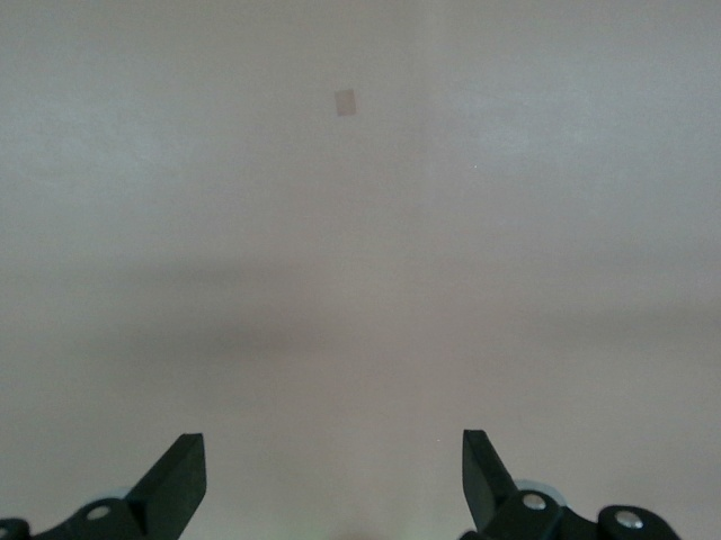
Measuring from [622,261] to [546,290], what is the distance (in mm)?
102

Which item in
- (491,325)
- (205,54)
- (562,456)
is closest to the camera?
(205,54)

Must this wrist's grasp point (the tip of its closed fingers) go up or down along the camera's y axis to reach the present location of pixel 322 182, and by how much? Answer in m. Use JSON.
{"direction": "up", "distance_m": 0.177}

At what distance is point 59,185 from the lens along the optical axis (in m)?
0.55

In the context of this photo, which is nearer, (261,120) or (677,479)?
(261,120)

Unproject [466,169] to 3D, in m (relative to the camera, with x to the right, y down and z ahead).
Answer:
(0.127, -0.130, 0.538)

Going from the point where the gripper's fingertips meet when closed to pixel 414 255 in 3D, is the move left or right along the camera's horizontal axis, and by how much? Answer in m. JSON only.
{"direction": "right", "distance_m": 0.075}

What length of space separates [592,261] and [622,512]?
525 millimetres

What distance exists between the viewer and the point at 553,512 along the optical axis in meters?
0.10

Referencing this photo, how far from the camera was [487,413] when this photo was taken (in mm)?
616

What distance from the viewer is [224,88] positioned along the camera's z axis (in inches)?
20.52

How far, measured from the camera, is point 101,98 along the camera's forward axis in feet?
1.73

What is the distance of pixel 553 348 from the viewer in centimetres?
59.0

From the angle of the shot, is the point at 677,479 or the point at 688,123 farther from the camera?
the point at 677,479

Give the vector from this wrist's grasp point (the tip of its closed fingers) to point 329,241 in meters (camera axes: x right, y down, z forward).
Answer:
(-0.034, -0.105, 0.398)

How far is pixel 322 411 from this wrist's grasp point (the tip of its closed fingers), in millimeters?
476

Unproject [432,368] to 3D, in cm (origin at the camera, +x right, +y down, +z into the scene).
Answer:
(9.4, 12.9, 60.1)

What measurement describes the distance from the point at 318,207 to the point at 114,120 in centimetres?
27.1

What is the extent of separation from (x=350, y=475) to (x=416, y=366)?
0.20 meters

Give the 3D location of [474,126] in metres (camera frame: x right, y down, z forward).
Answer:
(0.134, -0.180, 0.526)

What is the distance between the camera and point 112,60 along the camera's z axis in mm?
516

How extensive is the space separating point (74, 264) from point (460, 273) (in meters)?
0.51

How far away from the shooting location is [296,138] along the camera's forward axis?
0.53m

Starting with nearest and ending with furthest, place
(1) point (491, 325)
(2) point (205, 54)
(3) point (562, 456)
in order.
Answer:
(2) point (205, 54) < (1) point (491, 325) < (3) point (562, 456)

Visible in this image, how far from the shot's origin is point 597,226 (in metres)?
0.55

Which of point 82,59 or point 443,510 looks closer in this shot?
point 82,59

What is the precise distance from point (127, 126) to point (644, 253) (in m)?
0.67
